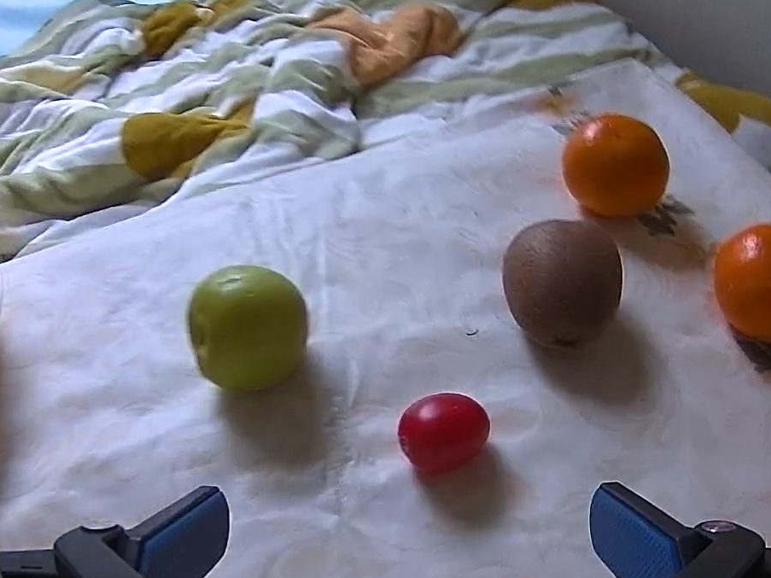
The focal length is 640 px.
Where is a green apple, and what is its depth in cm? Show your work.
Position in the image: (247, 317)
Opposite edges: (247, 265), (247, 390)
Apparent span = 390 - 265 = 125 px
Physical span ≈ 5.0 cm
Distance = focal length * physical span / apparent span = 640 * 5.0 / 125 = 25.6 cm
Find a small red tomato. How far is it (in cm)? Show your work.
Position in the image: (441, 432)
Opposite edges: (401, 445), (488, 416)
Apparent span = sqrt((488 - 401)^2 + (445 - 416)^2) = 92 px
Physical span ≈ 3.4 cm
Distance = focal length * physical span / apparent span = 640 * 3.4 / 92 = 23.7 cm
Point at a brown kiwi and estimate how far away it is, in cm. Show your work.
Position in the image: (560, 271)
Opposite edges: (503, 285), (622, 285)
Apparent span = 622 - 503 = 119 px
Physical span ≈ 5.0 cm
Distance = focal length * physical span / apparent span = 640 * 5.0 / 119 = 26.9 cm
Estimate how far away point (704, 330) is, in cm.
27.4
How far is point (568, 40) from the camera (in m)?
0.82
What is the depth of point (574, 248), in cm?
25.6
